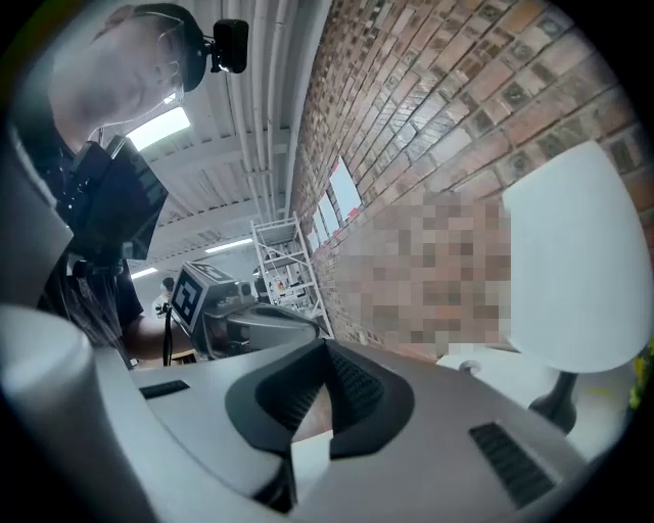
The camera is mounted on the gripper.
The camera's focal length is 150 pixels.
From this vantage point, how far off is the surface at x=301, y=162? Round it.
130cm.

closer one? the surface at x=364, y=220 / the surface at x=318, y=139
The surface at x=364, y=220.

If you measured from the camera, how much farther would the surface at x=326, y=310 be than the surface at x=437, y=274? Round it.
141cm.

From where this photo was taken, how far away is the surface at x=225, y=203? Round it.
258cm.

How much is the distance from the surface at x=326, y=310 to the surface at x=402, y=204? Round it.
159cm.

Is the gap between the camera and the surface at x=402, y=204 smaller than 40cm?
No.

